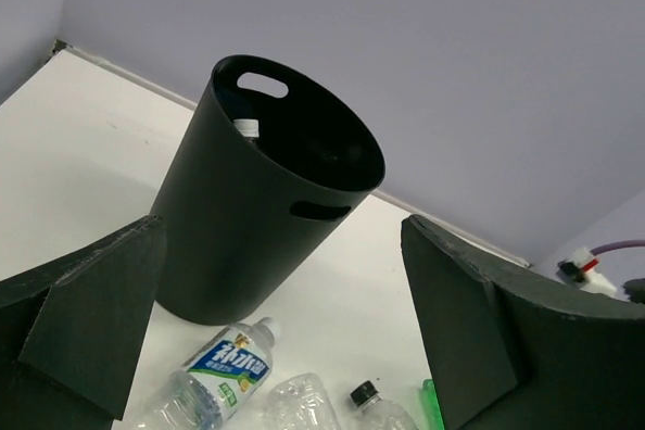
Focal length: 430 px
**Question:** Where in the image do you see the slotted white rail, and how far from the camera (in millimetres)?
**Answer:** not in frame

